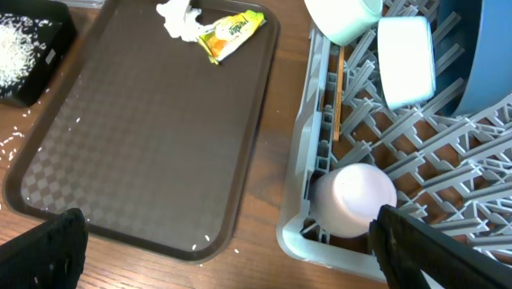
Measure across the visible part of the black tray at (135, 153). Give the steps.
True size ≈ 29.7 cm
Edges: (62, 87), (252, 142)
Size in pixels = √((252 − 62)² + (142 − 87)²) = 198 px
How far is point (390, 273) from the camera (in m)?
0.084
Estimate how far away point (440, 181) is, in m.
0.346
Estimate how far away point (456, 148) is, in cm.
37.2
